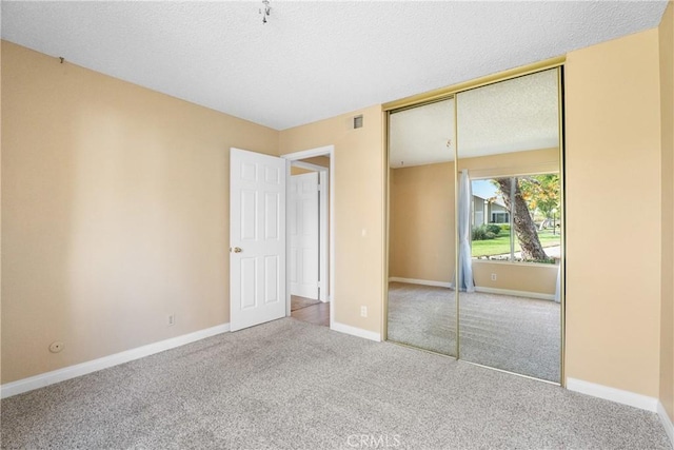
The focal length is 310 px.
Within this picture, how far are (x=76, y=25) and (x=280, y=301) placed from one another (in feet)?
11.1

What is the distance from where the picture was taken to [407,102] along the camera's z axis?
3305 millimetres

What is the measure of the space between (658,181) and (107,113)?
14.2 ft

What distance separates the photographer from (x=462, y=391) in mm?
2375

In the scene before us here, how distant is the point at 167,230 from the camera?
127 inches

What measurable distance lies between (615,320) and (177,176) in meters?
4.01

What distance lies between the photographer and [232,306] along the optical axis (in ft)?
12.2

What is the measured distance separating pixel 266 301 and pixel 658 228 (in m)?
3.78

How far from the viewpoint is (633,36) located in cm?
219

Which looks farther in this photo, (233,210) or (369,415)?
(233,210)

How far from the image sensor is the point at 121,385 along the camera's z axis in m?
2.46

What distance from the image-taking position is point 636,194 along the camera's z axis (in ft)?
7.09

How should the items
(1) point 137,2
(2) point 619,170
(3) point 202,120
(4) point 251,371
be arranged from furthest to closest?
(3) point 202,120 > (4) point 251,371 > (2) point 619,170 > (1) point 137,2

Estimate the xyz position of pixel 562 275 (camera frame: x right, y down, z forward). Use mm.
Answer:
(1813, 406, 2514)

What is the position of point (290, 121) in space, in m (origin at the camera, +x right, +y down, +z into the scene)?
(-0.61, -1.34, 4.06)

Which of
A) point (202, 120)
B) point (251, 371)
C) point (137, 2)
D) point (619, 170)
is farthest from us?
point (202, 120)

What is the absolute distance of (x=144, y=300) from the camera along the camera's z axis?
3037 millimetres

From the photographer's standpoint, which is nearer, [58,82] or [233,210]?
[58,82]

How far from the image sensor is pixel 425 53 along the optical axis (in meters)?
2.43

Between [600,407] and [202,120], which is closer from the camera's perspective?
[600,407]

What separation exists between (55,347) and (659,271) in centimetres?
447

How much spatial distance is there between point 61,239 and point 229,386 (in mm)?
1795

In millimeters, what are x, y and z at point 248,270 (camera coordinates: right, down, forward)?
(-1104, 562, 3885)
